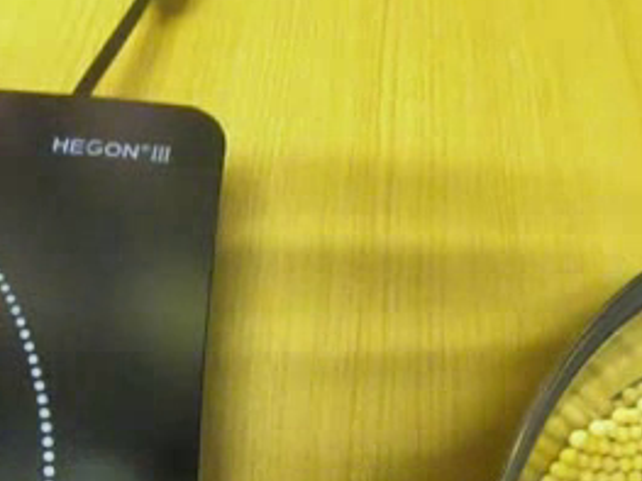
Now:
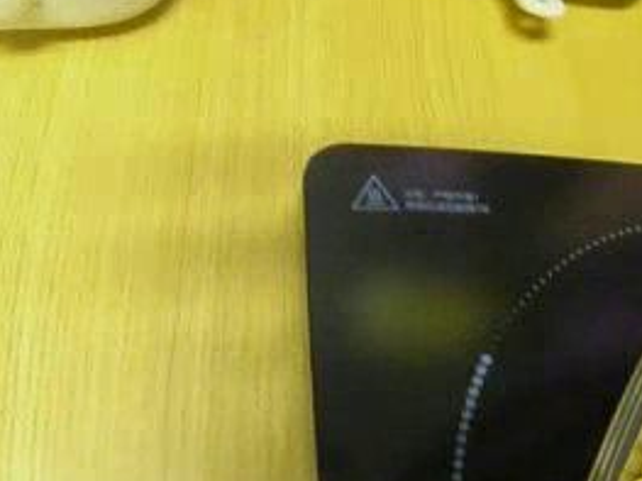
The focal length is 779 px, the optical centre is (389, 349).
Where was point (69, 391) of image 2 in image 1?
hidden
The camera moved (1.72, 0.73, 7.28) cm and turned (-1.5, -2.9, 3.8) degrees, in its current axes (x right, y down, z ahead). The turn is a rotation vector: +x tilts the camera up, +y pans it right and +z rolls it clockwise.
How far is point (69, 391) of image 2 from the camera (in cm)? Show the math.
Same point in image 1: hidden, so can't triangulate
Estimated depth ≈ 18.7 cm
